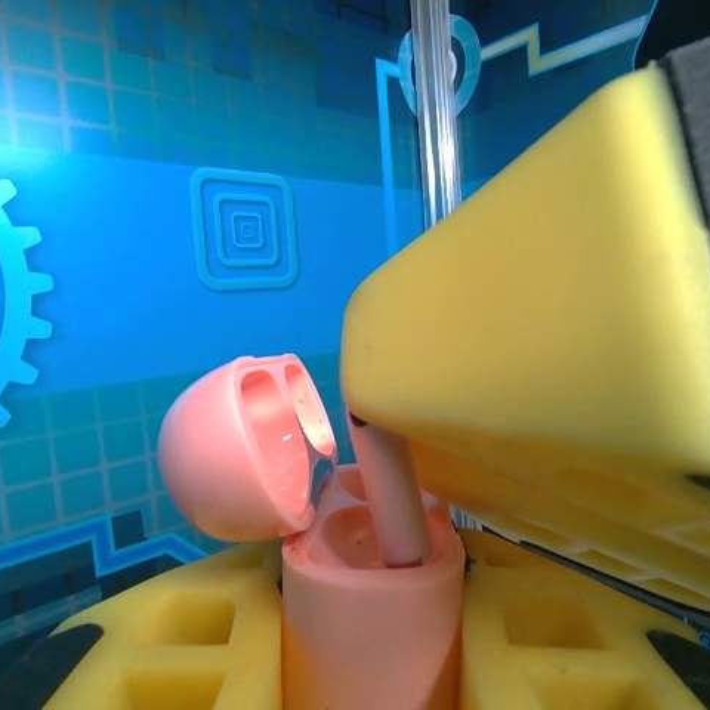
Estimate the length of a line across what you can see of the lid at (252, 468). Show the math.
Physical span ~ 2.2 cm
Edges: (220, 369), (275, 536)
Span in pixels = sqrt((275 - 220)**2 + (536 - 369)**2) = 176 px
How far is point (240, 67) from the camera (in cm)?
55.8
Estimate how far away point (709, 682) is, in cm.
5.6
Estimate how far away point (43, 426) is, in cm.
44.5
